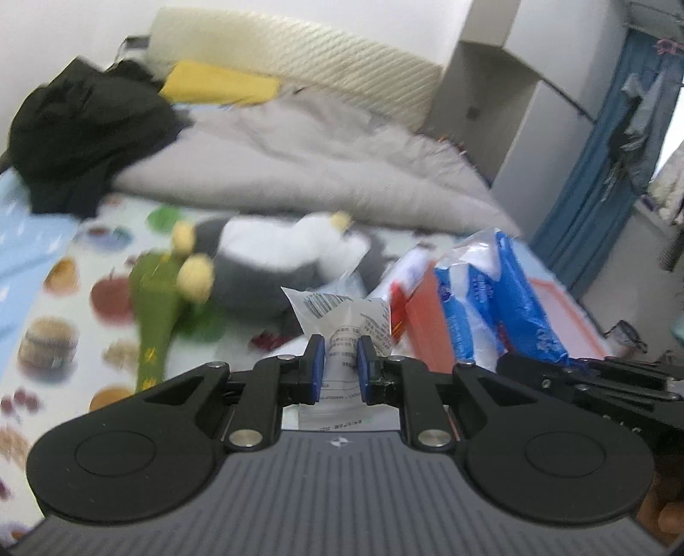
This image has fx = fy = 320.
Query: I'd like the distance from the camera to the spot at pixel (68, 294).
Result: 33.7 cm
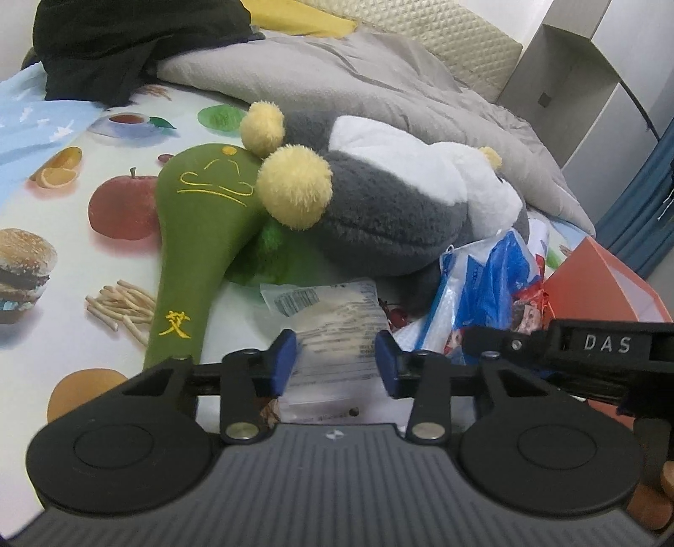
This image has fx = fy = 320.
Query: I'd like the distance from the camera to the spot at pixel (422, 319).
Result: 24.7 cm
